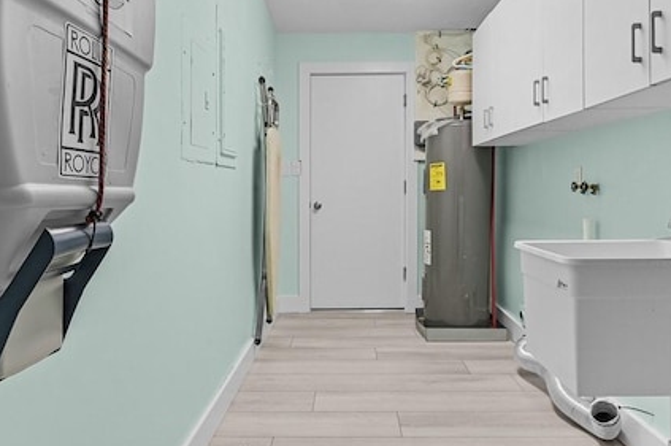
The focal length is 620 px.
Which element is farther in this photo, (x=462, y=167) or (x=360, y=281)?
(x=360, y=281)

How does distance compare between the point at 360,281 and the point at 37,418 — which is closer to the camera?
the point at 37,418

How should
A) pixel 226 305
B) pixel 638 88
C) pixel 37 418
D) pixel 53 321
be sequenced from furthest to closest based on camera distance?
pixel 226 305
pixel 638 88
pixel 37 418
pixel 53 321

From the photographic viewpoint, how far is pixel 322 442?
7.93ft

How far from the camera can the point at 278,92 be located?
4857 mm

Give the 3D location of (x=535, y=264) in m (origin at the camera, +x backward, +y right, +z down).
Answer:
(-1.83, 0.59, 0.12)

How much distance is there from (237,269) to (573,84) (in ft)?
5.94

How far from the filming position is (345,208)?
4.95 m

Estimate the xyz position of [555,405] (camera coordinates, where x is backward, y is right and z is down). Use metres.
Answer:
(-2.72, 0.96, 0.79)

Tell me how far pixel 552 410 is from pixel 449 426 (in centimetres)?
50

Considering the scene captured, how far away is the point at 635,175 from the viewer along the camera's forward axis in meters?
2.39

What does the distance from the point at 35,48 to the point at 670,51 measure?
141cm

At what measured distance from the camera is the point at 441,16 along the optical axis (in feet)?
14.3

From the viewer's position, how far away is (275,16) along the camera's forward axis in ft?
14.6

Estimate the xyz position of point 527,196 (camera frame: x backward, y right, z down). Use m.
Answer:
(-3.85, 1.21, -0.17)

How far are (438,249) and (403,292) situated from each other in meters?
0.98

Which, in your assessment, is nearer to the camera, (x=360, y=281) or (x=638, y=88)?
(x=638, y=88)

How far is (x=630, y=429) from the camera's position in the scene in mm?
2352

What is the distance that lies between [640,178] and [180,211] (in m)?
1.72

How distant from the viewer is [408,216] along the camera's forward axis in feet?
16.1

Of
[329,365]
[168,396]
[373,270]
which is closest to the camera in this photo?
[168,396]

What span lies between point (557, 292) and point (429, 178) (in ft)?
8.26

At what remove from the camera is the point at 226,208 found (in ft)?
9.19
